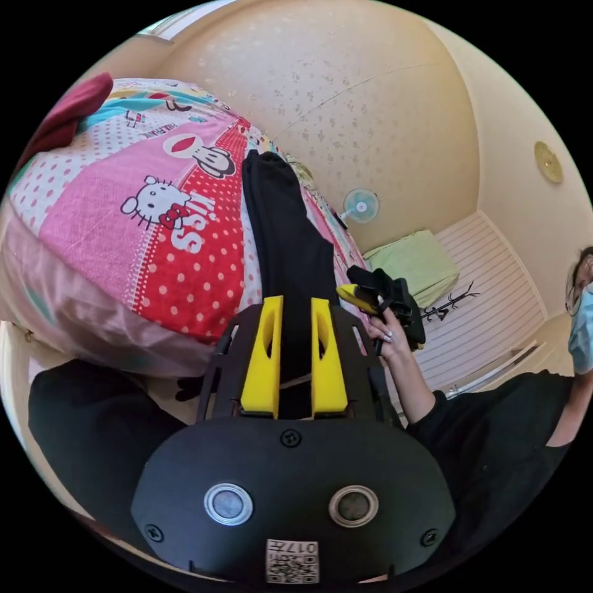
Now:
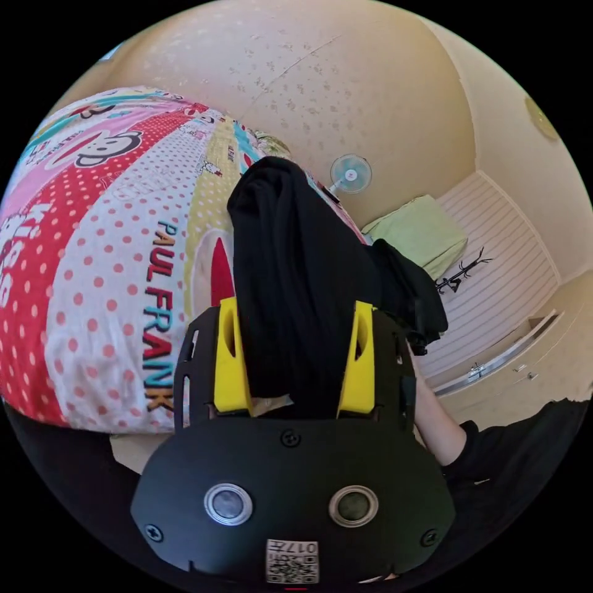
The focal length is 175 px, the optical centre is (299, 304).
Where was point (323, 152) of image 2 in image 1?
[340, 183]
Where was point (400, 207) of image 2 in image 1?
[401, 238]
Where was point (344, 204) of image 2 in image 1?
[352, 231]
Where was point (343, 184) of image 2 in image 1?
[353, 214]
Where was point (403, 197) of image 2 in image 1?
[404, 230]
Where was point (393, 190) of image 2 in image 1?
[396, 223]
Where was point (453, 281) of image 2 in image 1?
[441, 311]
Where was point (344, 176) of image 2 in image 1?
[355, 207]
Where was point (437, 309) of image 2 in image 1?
[417, 324]
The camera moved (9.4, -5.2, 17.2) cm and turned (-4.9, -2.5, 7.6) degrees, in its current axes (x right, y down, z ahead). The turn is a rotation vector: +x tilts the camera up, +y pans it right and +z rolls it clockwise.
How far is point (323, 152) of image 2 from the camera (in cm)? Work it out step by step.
In image 1: (340, 183)
Lens distortion: too large to triangulate
Estimated depth ≈ 121.2 cm
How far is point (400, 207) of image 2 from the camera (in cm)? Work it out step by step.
In image 1: (401, 238)
Lens distortion: too large to triangulate
Estimated depth ≈ 190.3 cm
